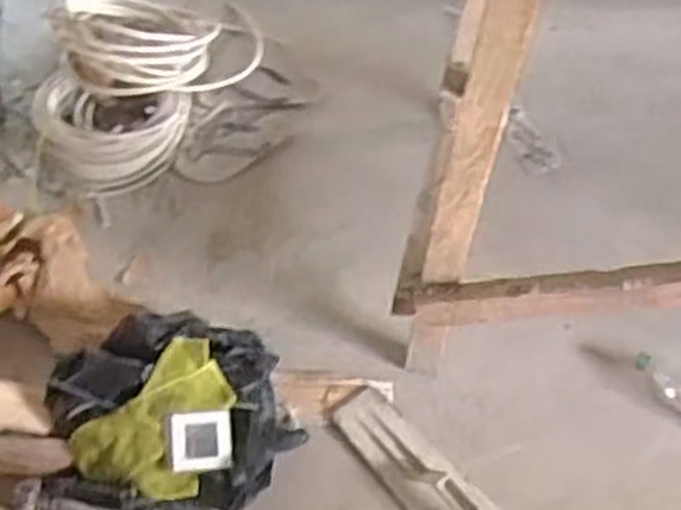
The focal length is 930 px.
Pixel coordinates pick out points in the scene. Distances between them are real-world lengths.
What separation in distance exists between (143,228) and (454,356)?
0.62 meters

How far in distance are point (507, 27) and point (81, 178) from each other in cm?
95.7

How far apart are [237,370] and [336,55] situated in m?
0.84

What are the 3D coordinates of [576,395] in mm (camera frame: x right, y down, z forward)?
(390, 233, 1571)

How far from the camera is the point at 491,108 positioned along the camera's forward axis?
3.924 ft

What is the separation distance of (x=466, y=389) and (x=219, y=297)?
0.46 meters

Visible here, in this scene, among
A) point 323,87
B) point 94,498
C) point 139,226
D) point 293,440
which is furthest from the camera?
point 323,87

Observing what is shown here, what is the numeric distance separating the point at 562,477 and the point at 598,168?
2.198 ft

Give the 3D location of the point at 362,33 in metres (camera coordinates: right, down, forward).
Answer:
(0.047, -0.487, 2.060)

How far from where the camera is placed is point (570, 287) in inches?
51.82

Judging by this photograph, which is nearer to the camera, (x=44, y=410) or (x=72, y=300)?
(x=44, y=410)

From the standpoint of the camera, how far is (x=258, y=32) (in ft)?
6.66

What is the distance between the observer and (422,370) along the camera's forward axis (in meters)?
1.56

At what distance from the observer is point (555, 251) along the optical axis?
1803 millimetres

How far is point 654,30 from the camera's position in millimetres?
2143

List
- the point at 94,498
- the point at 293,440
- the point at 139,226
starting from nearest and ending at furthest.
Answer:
1. the point at 94,498
2. the point at 293,440
3. the point at 139,226

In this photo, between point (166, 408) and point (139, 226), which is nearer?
point (166, 408)

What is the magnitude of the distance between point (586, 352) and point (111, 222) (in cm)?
88.9

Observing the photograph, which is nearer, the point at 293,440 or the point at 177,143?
the point at 293,440

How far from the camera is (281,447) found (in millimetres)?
1460

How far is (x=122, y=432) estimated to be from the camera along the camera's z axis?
1382 mm

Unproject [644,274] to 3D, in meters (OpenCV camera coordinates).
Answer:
(0.408, 0.026, 1.288)

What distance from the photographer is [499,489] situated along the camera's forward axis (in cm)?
146.5
